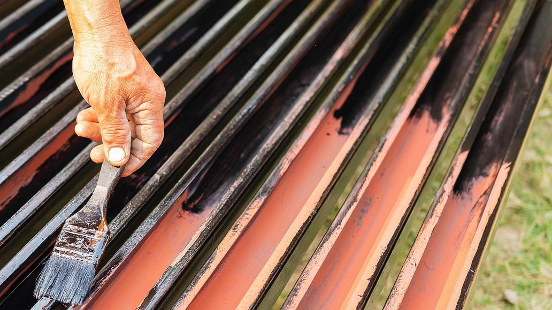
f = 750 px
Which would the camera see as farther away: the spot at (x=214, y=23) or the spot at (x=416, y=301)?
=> It would be the spot at (x=214, y=23).
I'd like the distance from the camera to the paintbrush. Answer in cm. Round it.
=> Somewhere near 70 cm.
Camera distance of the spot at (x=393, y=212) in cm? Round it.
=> That's 80 cm.
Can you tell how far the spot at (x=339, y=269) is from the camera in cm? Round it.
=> 76 cm, roughly.
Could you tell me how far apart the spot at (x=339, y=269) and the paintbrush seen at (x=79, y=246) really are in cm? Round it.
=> About 26 cm apart.
